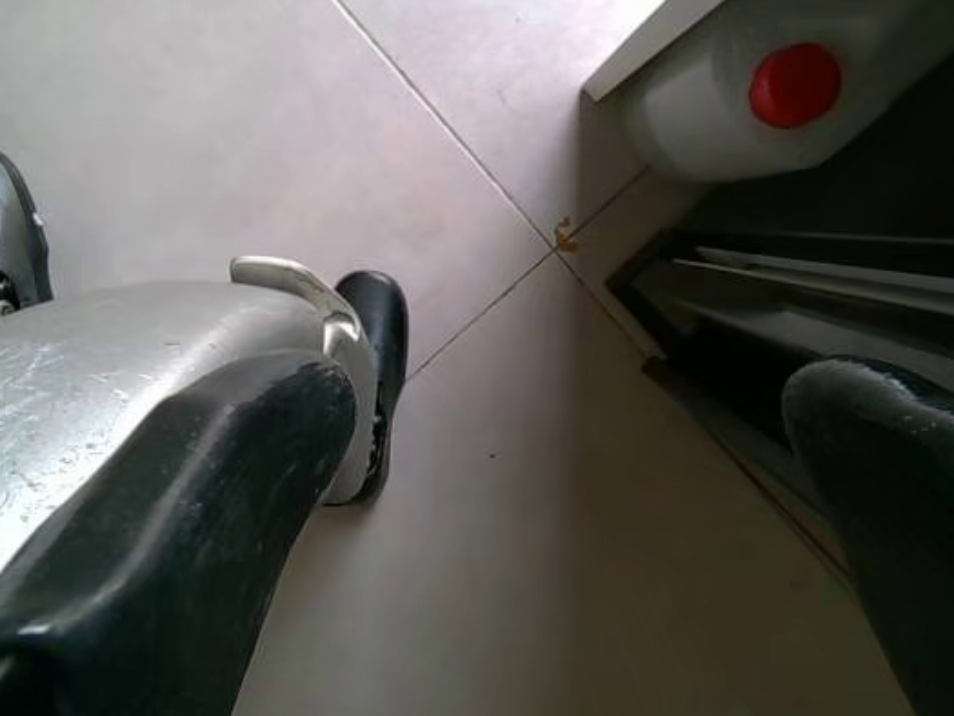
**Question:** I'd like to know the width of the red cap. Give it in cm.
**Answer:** 4.7 cm

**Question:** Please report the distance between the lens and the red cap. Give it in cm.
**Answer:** 37.6 cm

